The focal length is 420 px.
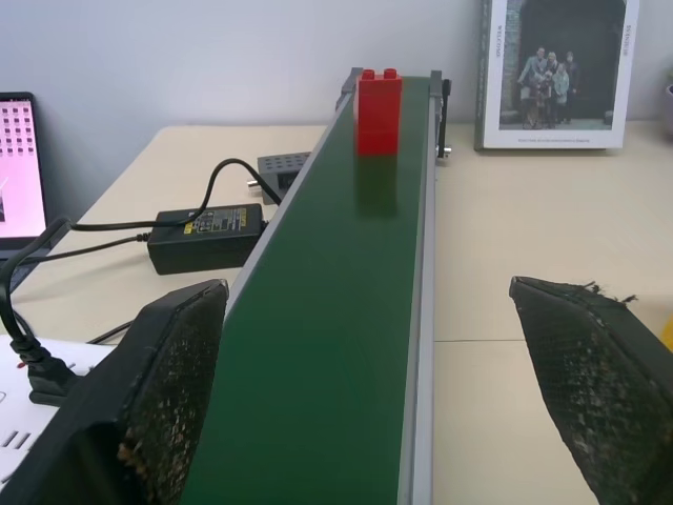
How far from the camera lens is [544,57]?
18.75 inches

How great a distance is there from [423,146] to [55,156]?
2.083 feet

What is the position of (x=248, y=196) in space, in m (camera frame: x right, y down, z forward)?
(-0.094, -0.062, 0.448)

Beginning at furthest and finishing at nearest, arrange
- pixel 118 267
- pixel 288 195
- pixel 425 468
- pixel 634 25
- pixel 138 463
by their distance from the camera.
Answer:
pixel 634 25 → pixel 118 267 → pixel 288 195 → pixel 425 468 → pixel 138 463

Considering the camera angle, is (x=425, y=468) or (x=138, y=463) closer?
(x=138, y=463)

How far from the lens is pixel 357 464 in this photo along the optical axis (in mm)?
133

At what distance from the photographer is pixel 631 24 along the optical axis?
46.6 cm

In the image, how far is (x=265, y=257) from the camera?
22.8 centimetres

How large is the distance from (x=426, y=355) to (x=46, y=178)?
75.6 cm

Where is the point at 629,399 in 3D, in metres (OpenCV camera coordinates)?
(0.045, 0.022, 0.063)

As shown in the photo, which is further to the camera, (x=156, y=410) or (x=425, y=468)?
(x=425, y=468)

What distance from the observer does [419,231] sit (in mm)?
243

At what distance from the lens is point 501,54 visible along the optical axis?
1.568 feet

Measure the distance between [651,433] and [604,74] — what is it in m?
0.546

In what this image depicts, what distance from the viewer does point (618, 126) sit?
0.484 m

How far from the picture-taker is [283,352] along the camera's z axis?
17.2 cm

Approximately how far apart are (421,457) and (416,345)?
48mm

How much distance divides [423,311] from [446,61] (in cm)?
48.2

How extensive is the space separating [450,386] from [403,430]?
0.366 feet

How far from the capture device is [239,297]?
0.201 meters

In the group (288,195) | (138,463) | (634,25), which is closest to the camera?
(138,463)

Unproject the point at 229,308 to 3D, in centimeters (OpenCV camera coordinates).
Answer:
(-5.0, 2.6, 19.4)
